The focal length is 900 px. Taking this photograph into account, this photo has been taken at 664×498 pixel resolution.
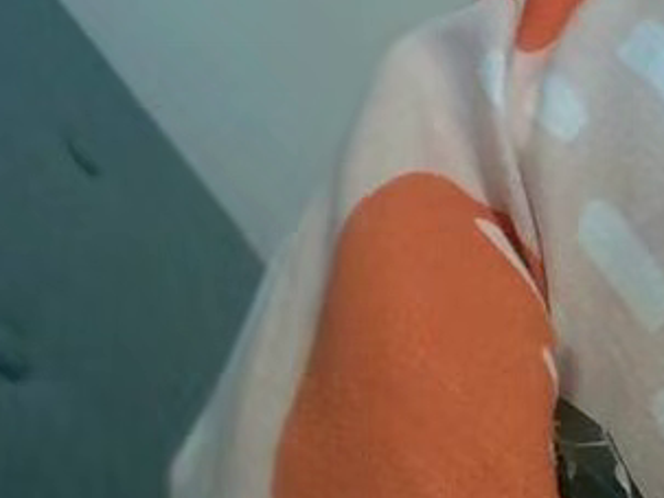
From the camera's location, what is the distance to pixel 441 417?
79 millimetres

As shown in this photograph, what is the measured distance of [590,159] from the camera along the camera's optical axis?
0.112 m

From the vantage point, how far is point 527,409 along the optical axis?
3.27 inches

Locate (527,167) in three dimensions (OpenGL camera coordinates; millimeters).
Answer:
(25, 10, -113)

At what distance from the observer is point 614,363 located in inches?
3.87

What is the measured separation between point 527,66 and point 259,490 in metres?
0.069

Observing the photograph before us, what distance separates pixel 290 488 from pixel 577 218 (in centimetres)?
5.1

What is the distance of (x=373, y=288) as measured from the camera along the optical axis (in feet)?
0.304

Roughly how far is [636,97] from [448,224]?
33 mm

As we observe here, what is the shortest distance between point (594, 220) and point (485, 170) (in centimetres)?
1.5

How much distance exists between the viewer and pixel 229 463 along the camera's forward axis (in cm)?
8.8

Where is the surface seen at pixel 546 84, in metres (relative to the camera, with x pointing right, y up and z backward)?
(0.029, 0.022, -0.119)

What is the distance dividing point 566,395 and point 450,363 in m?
0.022

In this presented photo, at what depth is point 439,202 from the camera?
103 millimetres

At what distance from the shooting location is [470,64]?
11.7 cm

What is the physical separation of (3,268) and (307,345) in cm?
36.1

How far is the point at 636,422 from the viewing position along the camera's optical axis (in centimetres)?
9.4

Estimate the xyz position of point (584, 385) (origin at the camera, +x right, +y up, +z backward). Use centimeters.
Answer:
(2.9, -1.5, -9.9)
